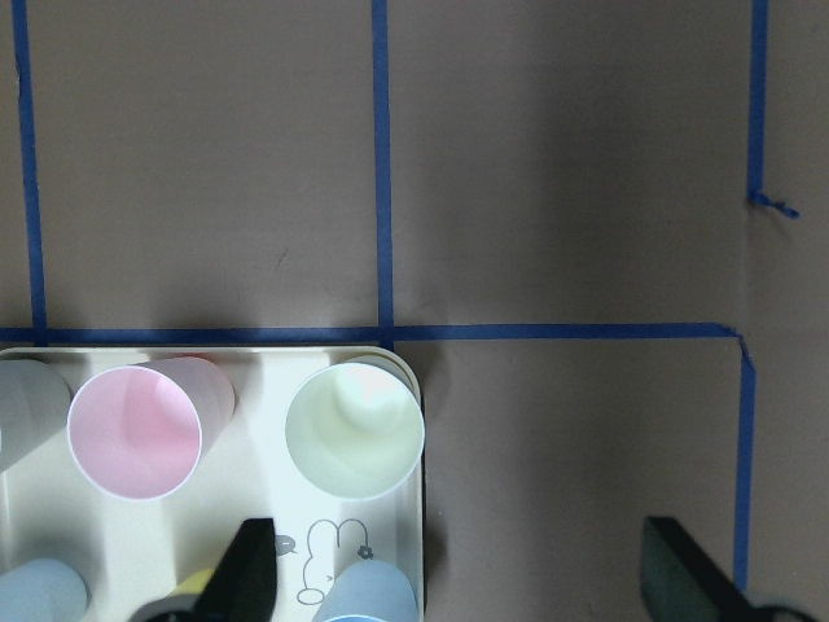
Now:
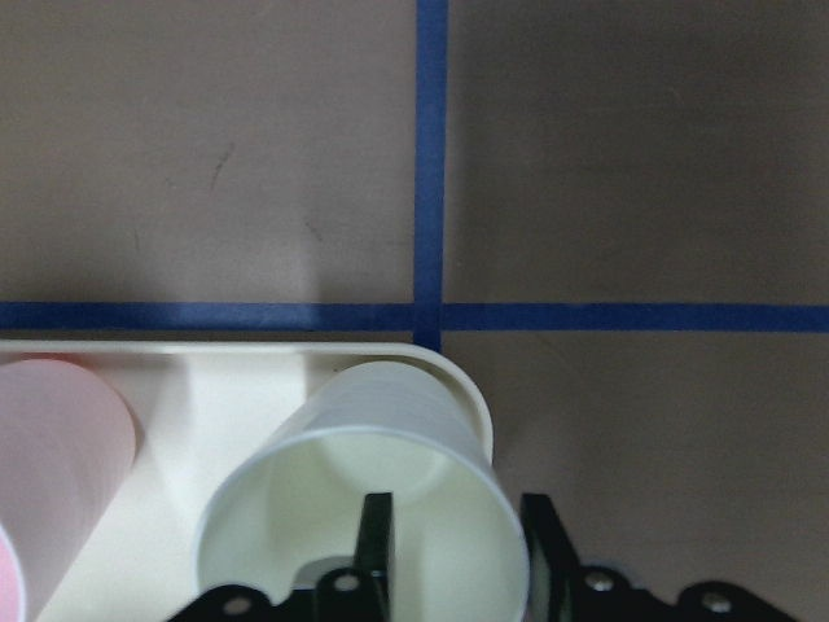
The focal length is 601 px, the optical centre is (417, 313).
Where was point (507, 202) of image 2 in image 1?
[424, 273]
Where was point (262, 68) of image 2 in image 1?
[302, 212]
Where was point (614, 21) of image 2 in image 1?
[472, 185]
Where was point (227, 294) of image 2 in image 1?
[283, 323]
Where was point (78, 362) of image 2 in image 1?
[207, 358]
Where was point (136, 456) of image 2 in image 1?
[234, 411]
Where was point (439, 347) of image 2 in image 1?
[393, 350]
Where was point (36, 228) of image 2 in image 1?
[189, 291]
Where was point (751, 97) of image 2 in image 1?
[544, 218]
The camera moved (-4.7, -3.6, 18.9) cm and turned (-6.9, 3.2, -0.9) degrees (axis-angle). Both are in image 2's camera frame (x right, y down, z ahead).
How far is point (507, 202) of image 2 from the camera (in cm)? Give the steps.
Same point in image 1: (424, 273)
Lens distortion: small
With the camera's turn undone = (424, 273) rotated by (6.9, -3.2, 0.9) degrees = (391, 199)
Disparity in x = 391 - 507 = -116 px
Pixels from centre = 391 - 417 = -26 px
Depth = (focal length * move right - pixels from centre * move ahead) / disparity = (601 * (-4.7) - (-26) * 18.9) / (-116) = (-2824.7 - (-491.4)) / (-116) = -2333.3 / (-116) = 20.1 cm
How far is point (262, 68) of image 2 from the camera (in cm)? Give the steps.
Same point in image 1: (302, 212)
Lens distortion: small
With the camera's turn undone = (302, 212) rotated by (6.9, -3.2, 0.9) degrees = (265, 132)
Disparity in y = 132 - 68 = 64 px
Pixels from centre = 132 - 313 = -181 px
Depth = (focal length * move down - pixels from centre * move ahead) / disparity = (601 * (-3.6) - (-181) * 18.9) / 64 = (-2163.6 - (-3420.9)) / 64 = 1257.3 / 64 = 19.6 cm
